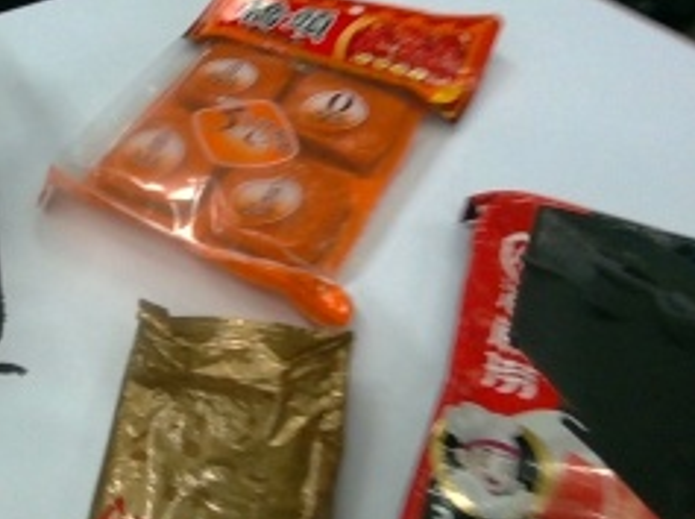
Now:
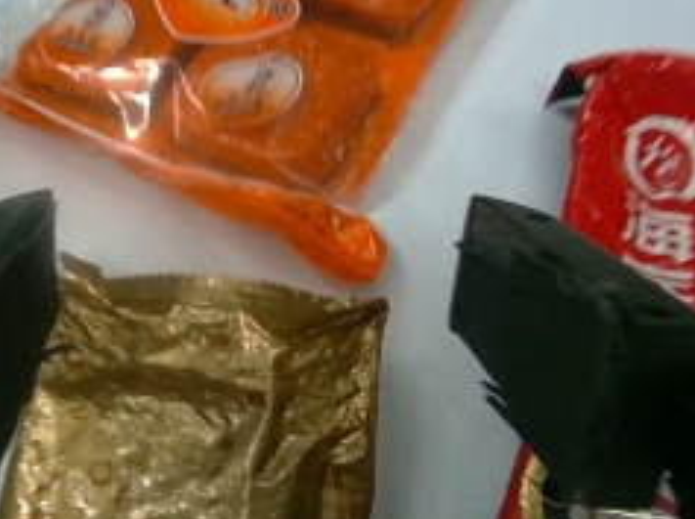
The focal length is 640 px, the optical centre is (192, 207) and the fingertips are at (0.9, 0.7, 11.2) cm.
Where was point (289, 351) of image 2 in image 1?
[291, 367]
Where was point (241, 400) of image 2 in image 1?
[260, 396]
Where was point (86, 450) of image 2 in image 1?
[164, 419]
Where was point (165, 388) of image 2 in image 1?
[210, 387]
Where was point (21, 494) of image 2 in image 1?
[122, 442]
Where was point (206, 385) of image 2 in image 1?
[237, 387]
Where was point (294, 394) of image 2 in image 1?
[294, 392]
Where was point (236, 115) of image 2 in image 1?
[254, 217]
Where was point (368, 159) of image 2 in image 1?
[341, 251]
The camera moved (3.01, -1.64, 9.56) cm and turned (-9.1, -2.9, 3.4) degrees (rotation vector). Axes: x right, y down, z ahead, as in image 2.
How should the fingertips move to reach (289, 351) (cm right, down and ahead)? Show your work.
In image 1: (291, 367)
Lens distortion: small
Corrected for the turn = (291, 367) rotated by (9.1, 2.9, -3.4) degrees = (328, 256)
Shift in y = 256 - 351 = -95 px
Pixels from centre = 256 - 207 = 49 px
Depth = (focal length × move down - pixels from centre × move ahead) / shift = (640 × (-1.64) - 49 × 9.56) / (-95) = (-1049.6 - 468.44) / (-95) = -1518.04 / (-95) = 16.0 cm
Right of the camera = (x - centre x) × depth / focal length = (289 - 192) × 16.0 / 640 = 2.4 cm
Down from the camera = (y - centre y) × depth / focal length = (351 - 207) × 16.0 / 640 = 3.6 cm
Offset = (right, down, depth) - fingertips = (2.4, 3.6, 16.0) - (0.9, 0.7, 11.2) = (1.5, 2.9, 4.8) cm
Would closing now pinch that exact spot? no
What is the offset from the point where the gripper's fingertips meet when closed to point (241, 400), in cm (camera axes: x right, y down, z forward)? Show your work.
In image 1: (260, 396)
Lens distortion: small
Corrected for the turn = (260, 396) rotated by (9.1, 2.9, -3.4) degrees = (298, 285)
Shift in y = 285 - 400 = -115 px
Pixels from centre = 285 - 207 = 78 px
Depth = (focal length × move down - pixels from centre × move ahead) / shift = (640 × (-1.64) - 78 × 9.56) / (-115) = (-1049.6 - 745.68) / (-115) = -1795.28 / (-115) = 15.6 cm
Right of the camera = (x - centre x) × depth / focal length = (241 - 192) × 15.6 / 640 = 1.2 cm
Down from the camera = (y - centre y) × depth / focal length = (400 - 207) × 15.6 / 640 = 4.7 cm
Offset = (right, down, depth) - fingertips = (1.2, 4.7, 15.6) - (0.9, 0.7, 11.2) = (0.3, 4.0, 4.4) cm
Would closing now pinch that exact spot? no
